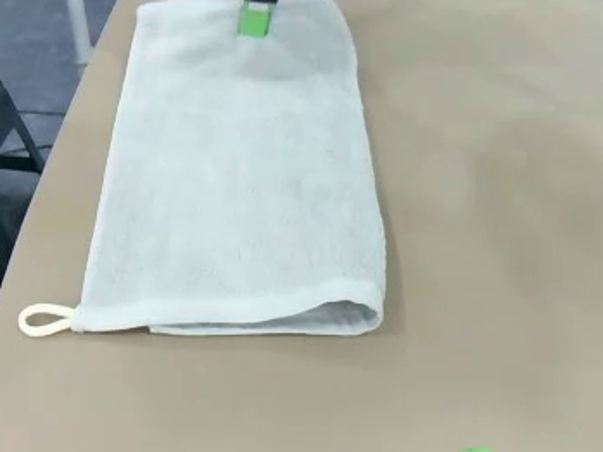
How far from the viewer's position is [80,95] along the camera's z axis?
52.5 centimetres

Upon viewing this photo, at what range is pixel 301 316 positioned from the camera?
0.388 metres

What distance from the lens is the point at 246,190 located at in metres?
0.454

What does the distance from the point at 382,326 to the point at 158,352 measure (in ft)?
0.458

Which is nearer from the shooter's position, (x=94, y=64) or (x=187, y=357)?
(x=187, y=357)

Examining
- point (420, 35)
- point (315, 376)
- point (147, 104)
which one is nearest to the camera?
point (315, 376)

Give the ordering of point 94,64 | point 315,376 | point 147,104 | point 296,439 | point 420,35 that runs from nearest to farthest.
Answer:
point 296,439, point 315,376, point 147,104, point 94,64, point 420,35

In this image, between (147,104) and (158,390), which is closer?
(158,390)

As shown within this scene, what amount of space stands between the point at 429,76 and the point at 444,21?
0.368ft

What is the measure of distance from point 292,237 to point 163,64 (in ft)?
0.771

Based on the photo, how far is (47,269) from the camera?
1.308 feet

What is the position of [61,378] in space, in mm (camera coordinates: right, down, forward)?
(-144, 89, 348)

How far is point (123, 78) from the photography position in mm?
542

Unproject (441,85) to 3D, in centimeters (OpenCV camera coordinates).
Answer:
(12.8, -13.1, 55.9)

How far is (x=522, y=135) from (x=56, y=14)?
2.212 metres

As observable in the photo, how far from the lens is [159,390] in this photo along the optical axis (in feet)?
1.140

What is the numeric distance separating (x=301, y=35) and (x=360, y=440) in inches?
15.94

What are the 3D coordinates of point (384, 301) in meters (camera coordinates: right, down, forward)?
(0.053, 0.048, 0.399)

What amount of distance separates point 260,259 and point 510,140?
0.251 metres

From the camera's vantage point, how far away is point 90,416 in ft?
1.093

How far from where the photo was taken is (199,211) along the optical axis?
43.8cm

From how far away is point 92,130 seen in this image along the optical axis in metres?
0.494

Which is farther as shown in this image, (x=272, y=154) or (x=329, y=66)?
(x=329, y=66)
